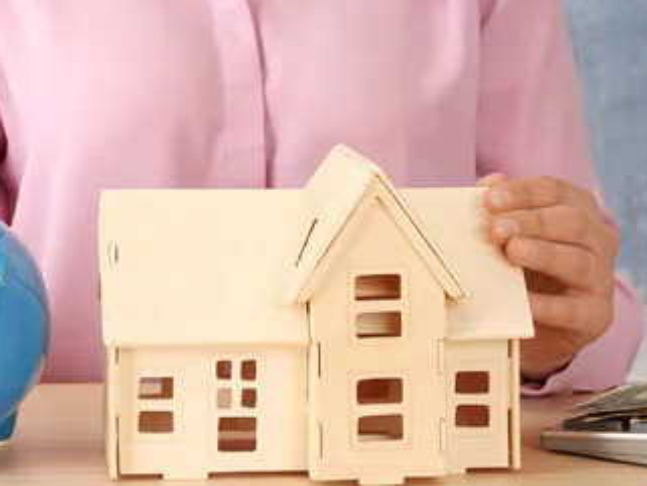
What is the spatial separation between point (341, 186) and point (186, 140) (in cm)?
51

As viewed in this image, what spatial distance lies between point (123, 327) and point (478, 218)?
0.22 metres

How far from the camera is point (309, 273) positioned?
75 centimetres

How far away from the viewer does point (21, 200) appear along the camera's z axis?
1315 millimetres

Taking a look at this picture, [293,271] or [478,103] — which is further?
[478,103]

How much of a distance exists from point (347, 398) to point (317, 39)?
0.59 meters

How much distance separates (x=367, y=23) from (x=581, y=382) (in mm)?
378

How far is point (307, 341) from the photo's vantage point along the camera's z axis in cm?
76

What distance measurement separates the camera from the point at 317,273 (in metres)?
0.75

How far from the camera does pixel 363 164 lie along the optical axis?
2.54 ft

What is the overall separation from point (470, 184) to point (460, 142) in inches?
1.6

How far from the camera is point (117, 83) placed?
1256mm

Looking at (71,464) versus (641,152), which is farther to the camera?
(641,152)

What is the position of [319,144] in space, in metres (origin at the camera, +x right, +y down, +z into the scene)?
(0.00, -0.09, 1.28)

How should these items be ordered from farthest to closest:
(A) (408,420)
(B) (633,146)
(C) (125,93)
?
(B) (633,146) > (C) (125,93) > (A) (408,420)

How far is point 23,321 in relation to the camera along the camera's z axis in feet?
2.54

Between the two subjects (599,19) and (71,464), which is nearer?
(71,464)

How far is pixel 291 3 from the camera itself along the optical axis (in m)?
1.31

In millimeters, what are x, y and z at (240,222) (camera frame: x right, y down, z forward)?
(-45, -11, 792)

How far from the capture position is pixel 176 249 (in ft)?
2.56

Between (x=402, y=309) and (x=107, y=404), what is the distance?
164mm

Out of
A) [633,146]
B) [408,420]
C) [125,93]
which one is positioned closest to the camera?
[408,420]

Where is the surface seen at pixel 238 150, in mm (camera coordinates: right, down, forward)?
(-74, -81, 1274)
